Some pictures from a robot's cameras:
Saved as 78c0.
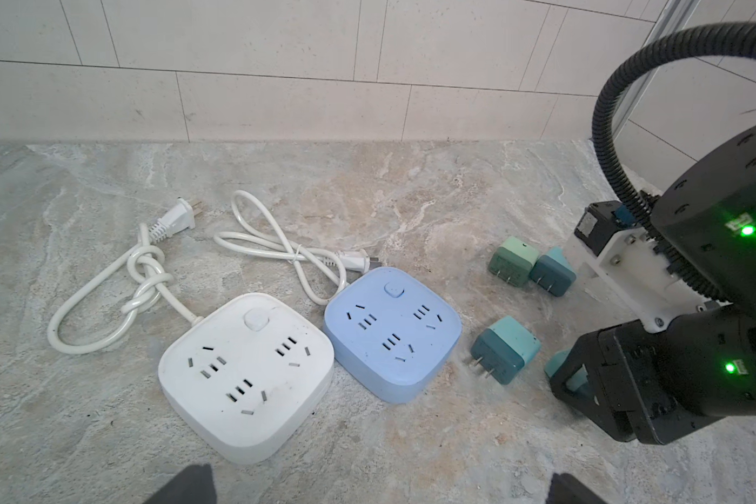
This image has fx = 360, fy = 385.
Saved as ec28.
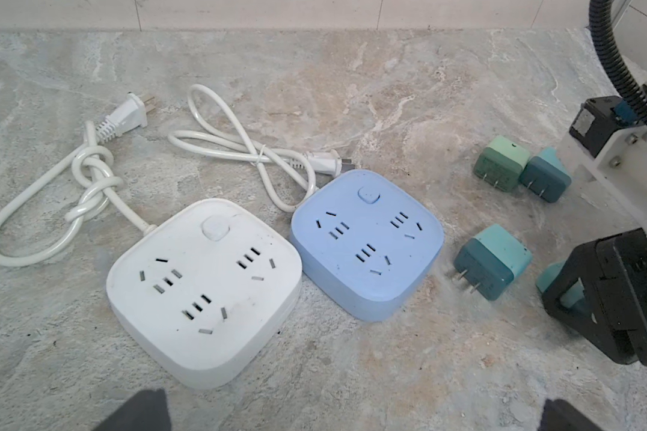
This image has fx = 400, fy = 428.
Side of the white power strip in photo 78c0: left.
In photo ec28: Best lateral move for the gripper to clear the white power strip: right.
